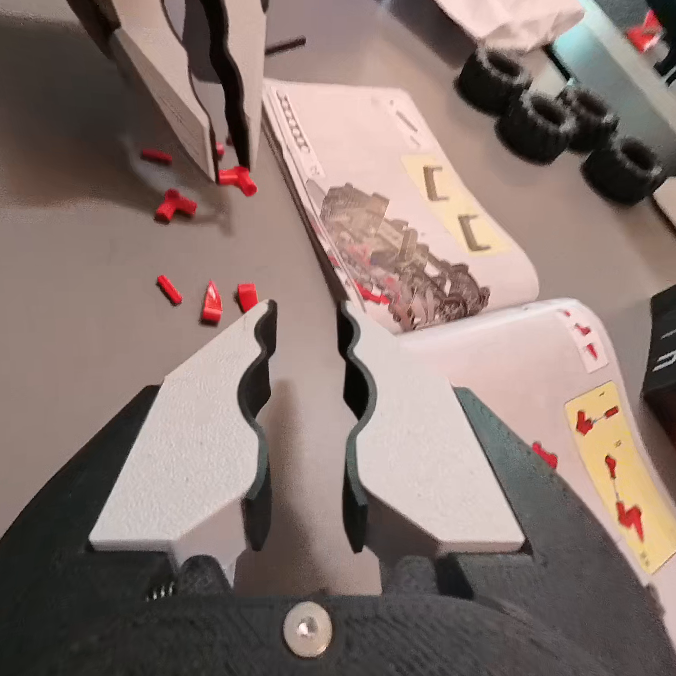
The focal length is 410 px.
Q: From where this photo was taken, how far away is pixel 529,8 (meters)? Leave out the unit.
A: 0.412
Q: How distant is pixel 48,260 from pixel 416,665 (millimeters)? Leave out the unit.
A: 200
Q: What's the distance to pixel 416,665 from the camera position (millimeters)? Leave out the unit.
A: 47
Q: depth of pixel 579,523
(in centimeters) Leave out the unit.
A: 6.9
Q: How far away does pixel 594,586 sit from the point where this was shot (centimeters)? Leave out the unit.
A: 6.0
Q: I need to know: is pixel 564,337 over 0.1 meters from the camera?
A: Yes
